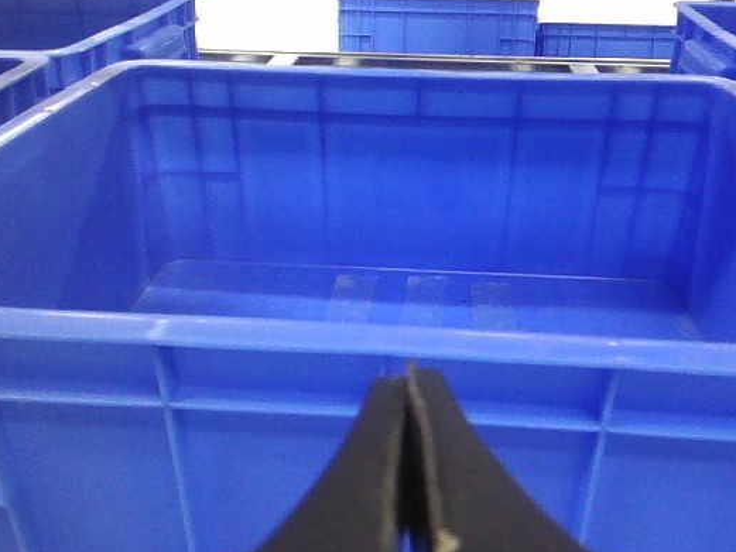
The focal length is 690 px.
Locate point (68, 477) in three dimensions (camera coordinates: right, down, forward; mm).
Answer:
(-103, 69, 250)

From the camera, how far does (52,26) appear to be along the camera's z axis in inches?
32.15

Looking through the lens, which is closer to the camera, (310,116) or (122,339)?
(122,339)

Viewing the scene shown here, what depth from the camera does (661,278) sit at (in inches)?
20.75

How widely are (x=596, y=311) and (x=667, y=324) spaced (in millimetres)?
48

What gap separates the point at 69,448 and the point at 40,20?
731mm

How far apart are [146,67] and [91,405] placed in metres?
0.33

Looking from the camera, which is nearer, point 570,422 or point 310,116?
point 570,422

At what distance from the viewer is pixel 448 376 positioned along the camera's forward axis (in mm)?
213

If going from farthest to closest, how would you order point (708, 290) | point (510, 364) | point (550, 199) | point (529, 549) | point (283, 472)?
point (550, 199) → point (708, 290) → point (283, 472) → point (510, 364) → point (529, 549)

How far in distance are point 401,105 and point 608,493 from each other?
32.0 cm

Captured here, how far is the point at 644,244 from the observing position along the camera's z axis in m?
0.52

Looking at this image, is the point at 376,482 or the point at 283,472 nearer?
the point at 376,482

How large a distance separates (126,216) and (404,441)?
17.41 inches

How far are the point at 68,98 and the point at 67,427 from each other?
254 millimetres

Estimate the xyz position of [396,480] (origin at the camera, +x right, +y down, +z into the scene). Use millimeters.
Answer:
(3, 24, 84)

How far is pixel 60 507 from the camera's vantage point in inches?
10.15

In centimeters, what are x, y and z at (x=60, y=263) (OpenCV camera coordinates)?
(-17.7, -0.8, 41.1)

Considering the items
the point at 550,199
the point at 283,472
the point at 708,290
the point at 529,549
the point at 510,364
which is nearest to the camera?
the point at 529,549

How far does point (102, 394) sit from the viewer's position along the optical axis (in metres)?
0.23

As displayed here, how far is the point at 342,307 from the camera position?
0.51m

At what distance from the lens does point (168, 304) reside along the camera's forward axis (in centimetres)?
51.5

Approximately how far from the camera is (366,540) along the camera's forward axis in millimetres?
71
